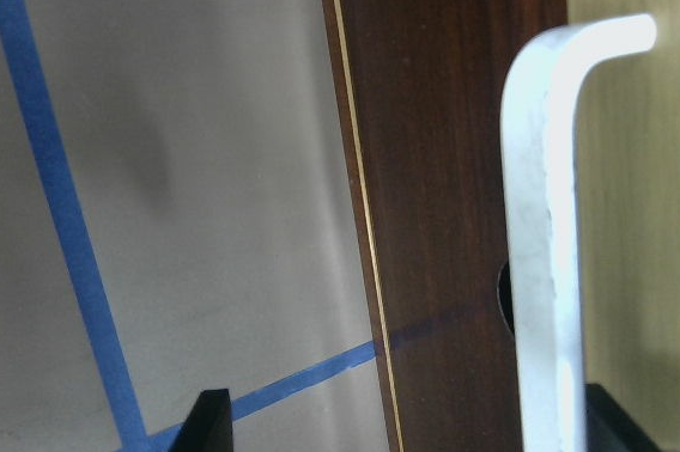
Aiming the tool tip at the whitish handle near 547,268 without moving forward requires 2.7 centimeters right and 4.8 centimeters up.
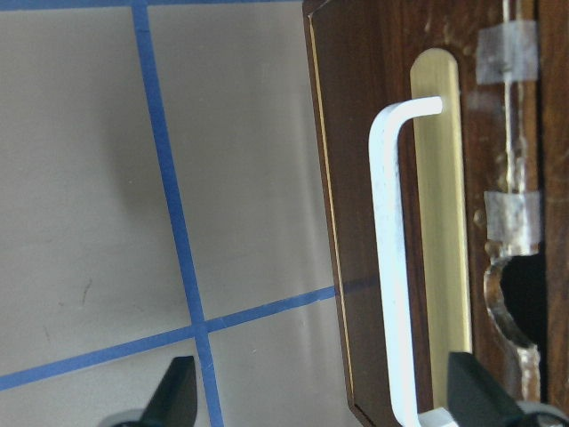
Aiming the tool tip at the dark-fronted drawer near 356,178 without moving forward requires 3.5 centimeters right and 6.8 centimeters up.
